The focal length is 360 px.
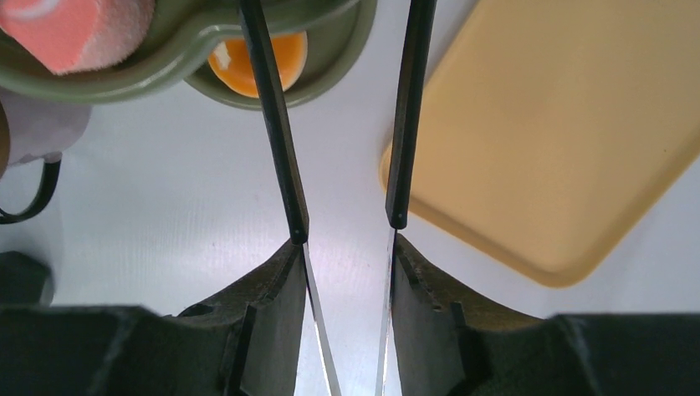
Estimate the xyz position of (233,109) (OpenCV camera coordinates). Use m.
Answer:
(-0.090, -0.069, 0.281)

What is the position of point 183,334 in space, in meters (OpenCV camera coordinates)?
(-0.020, 0.016, 0.042)

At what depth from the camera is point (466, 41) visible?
266 mm

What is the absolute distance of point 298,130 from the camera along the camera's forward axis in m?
0.288

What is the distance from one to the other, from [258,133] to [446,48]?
0.158 metres

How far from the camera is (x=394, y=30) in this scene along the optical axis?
264mm

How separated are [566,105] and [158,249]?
36.6 cm

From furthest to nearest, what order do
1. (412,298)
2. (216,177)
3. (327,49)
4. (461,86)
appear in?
(216,177)
(461,86)
(327,49)
(412,298)

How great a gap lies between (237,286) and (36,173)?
0.311 m

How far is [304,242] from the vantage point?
12.9cm

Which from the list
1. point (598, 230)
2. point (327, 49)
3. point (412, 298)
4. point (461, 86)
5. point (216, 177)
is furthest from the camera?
point (598, 230)

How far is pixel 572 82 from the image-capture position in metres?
0.277

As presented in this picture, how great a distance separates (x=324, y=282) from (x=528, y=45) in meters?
0.260

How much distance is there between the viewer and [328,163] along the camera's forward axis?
0.978 ft

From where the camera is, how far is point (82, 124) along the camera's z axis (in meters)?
0.274

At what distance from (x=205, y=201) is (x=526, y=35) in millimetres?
286

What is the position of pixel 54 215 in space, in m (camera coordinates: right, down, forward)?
(-0.252, 0.015, 0.306)

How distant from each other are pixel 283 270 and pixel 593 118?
0.979ft

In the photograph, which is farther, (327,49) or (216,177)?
(216,177)

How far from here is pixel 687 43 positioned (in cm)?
26.9

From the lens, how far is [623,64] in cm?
27.3

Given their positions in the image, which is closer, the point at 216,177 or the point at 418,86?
the point at 418,86

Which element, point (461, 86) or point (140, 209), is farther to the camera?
point (140, 209)
